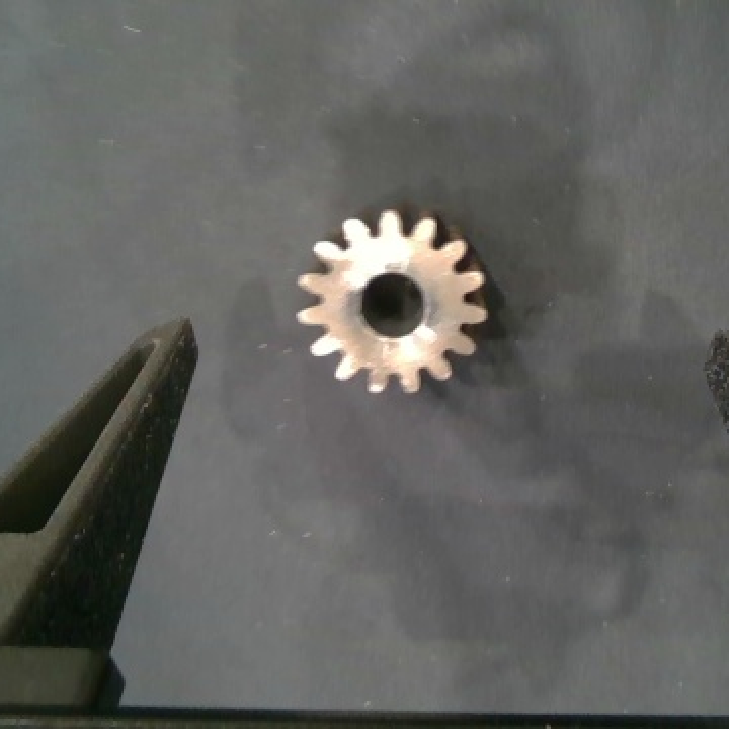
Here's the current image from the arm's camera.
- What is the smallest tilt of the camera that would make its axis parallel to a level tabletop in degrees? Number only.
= 71
